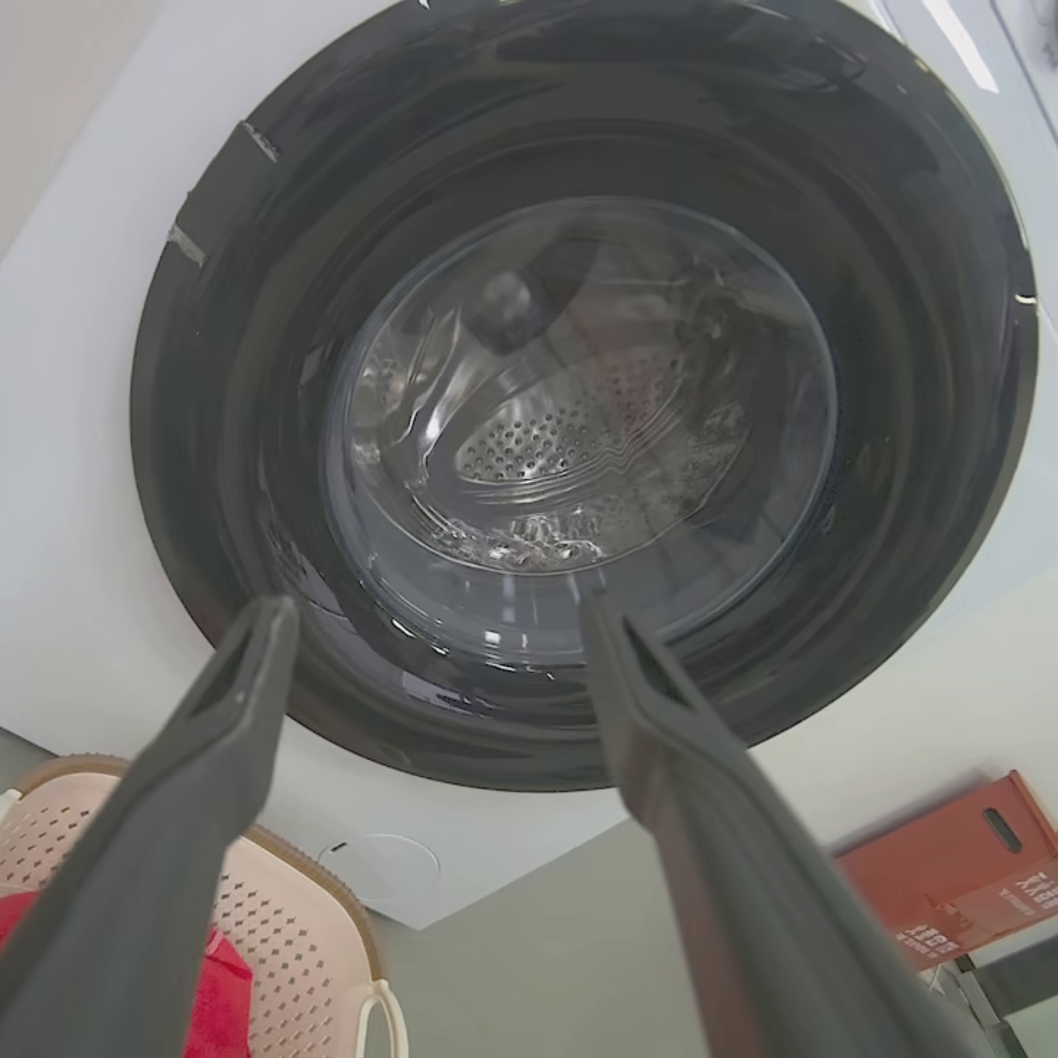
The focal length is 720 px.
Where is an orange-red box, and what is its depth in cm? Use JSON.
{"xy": [966, 869], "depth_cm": 115.3}
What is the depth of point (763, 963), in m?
0.058
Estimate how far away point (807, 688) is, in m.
0.451
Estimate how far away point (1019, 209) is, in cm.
34.6
